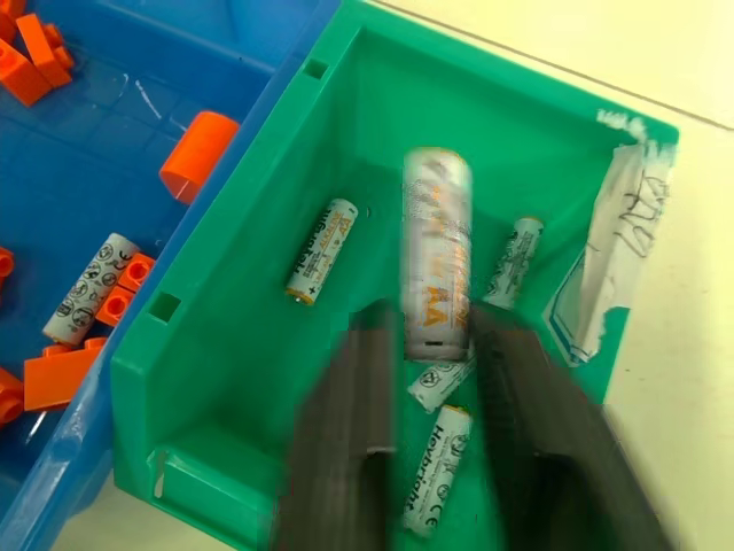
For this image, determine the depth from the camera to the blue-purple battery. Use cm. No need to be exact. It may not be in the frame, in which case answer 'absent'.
absent
